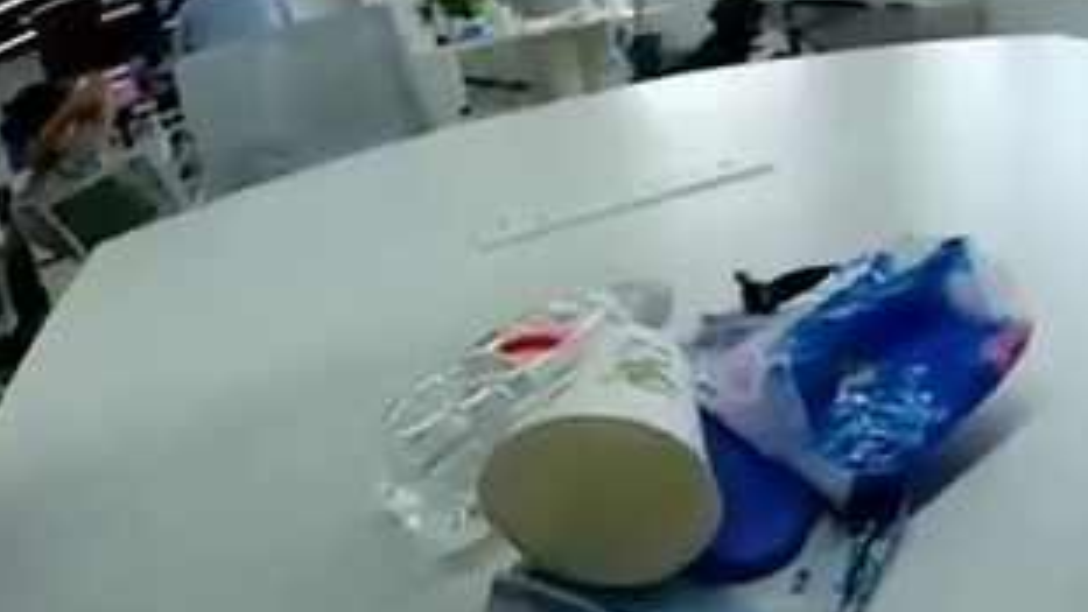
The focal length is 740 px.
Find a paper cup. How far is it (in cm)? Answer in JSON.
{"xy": [599, 484], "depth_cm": 22.3}
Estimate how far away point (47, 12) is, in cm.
245.1
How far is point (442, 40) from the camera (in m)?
3.395
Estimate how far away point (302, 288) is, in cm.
58.4
